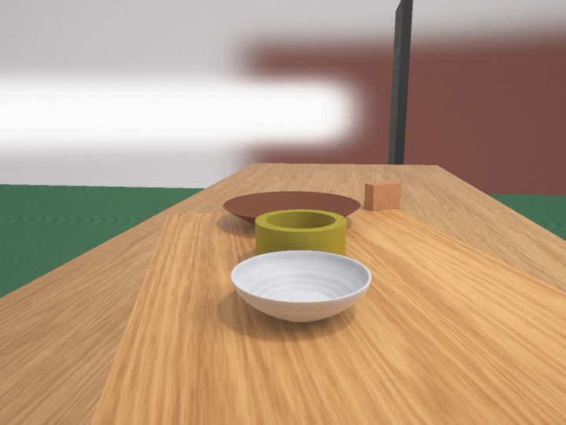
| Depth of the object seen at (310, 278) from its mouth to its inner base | 29 mm |
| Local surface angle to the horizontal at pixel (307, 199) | 32° |
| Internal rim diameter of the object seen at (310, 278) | 112 mm |
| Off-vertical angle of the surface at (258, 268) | 35° |
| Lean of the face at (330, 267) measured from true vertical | 39° |
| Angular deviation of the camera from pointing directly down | 77° |
